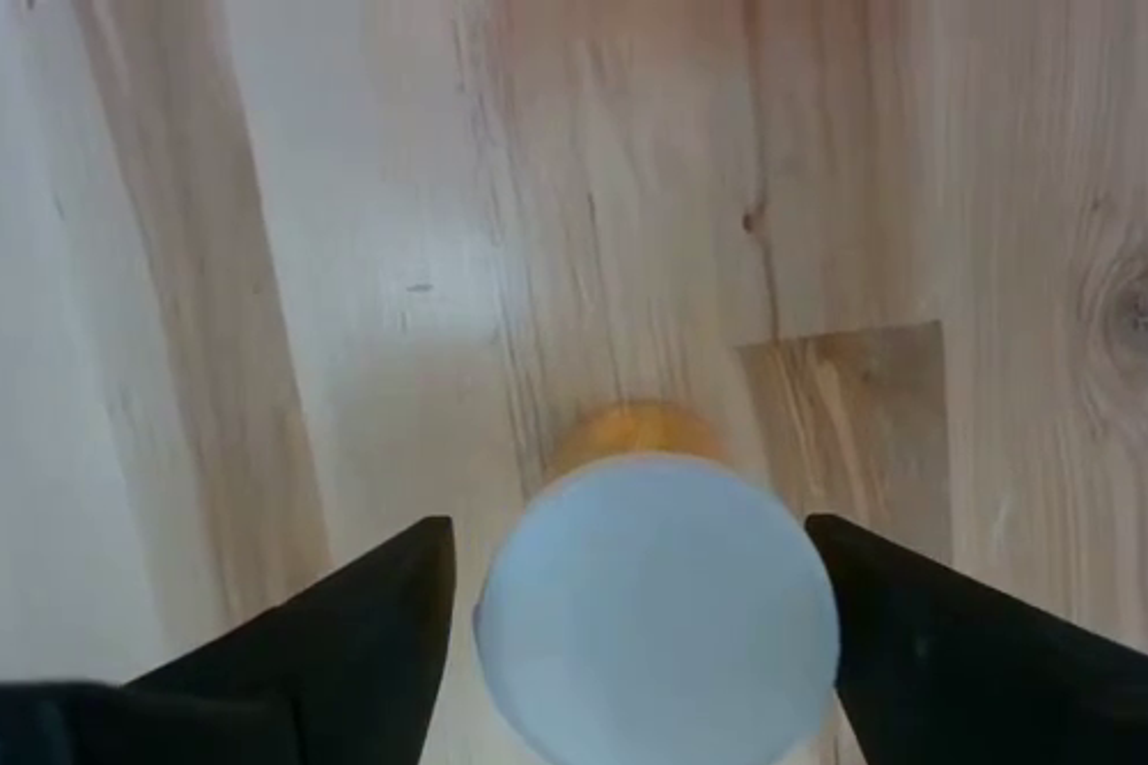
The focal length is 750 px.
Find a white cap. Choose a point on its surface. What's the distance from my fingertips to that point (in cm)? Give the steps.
Where the fingertips would meet: at (636, 550), depth ≈ 11.0 cm
White cap: at (657, 621), depth ≈ 8.7 cm
Ahead = object depth − fingertip depth = 8.7 − 11.0 = -2.3 cm
Right of the fingertips ≈ 0.0 cm
Down from the fingertips ≈ 0.5 cm
Straight-line distance = √(ahead² + right² + down²) = √((-2.3)² + 0.0² + 0.5²) = 2.4 cm
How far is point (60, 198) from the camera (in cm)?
15.1
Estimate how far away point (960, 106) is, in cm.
13.7
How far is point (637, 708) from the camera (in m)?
0.089
